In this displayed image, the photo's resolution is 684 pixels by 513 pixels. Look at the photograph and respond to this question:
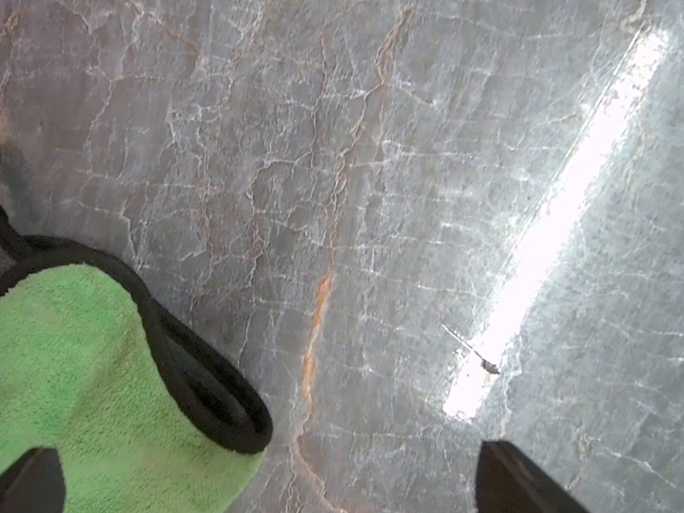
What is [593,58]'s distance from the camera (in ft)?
0.655

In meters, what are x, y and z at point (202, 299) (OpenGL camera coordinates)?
(-0.064, -0.018, -0.205)

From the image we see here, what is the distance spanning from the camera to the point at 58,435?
0.181 metres

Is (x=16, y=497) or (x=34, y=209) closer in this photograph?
(x=16, y=497)

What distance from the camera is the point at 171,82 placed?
192 millimetres

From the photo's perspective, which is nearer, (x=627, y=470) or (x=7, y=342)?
(x=7, y=342)

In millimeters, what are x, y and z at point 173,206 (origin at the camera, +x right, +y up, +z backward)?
(-77, 21, -199)

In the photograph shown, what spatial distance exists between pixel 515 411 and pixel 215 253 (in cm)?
14.2

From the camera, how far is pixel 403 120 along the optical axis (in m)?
0.199

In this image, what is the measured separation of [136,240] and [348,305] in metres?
0.100

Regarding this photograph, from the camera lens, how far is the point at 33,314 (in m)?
0.179

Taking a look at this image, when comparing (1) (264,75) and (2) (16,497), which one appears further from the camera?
(1) (264,75)

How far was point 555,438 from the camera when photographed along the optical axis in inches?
8.60

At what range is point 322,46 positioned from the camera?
194 mm

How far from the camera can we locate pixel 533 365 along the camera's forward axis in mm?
214

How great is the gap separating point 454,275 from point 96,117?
6.79 inches

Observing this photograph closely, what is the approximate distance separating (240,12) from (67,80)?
0.085 metres

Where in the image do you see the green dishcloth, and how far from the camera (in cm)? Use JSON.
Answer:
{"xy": [43, 389], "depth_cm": 18.2}
